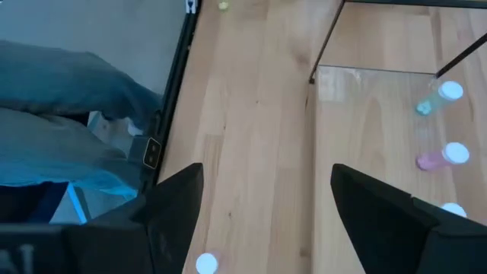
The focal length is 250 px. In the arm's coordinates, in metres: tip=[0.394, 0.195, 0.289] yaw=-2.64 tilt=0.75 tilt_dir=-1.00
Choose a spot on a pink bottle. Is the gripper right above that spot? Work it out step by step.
Pink bottle: at (453, 155)
Where the gripper would land: (261, 222)
Error right in the image ≈ 0.237 m
Error up in the image ≈ 0.072 m
Image right, in the arm's axes = (cos(yaw), sin(yaw)) = (cos(-2.64), sin(-2.64)) = (-0.877, -0.481)
Image up, in the arm's axes = (-sin(yaw), cos(yaw)) = (0.481, -0.877)
Move = error right × image right + error up × image up = 0.237 × (-0.877, -0.481) + 0.072 × (0.481, -0.877) = (-0.173, -0.177) m
Target = tip + move = (0.394, 0.195) + (-0.173, -0.177) = (0.221, 0.018) m
Distance to move = √((-0.173)² + (-0.177)²) = 0.248 m
Lined up (within 0.02 m)? 0.248 ≥ 0.02, so no
